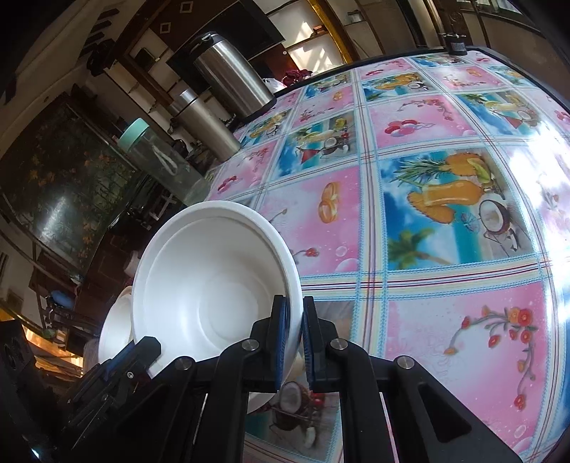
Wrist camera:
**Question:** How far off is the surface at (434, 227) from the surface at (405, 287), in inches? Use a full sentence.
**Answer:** The segment joining the surface at (405, 287) and the surface at (434, 227) has a length of 2.1 in.

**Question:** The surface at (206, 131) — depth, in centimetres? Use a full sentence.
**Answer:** The distance from the camera to the surface at (206, 131) is 38.9 cm.

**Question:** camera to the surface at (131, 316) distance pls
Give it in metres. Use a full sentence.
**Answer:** In camera coordinates, the surface at (131, 316) has a depth of 0.138 m.

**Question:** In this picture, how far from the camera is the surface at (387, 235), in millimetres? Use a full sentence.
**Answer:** Seen from the camera, the surface at (387, 235) lies at a depth of 162 mm.

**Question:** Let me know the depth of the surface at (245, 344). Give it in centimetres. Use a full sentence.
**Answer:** The distance from the camera to the surface at (245, 344) is 8.0 cm.

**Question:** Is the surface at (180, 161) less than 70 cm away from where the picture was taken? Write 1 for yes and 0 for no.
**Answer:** 1

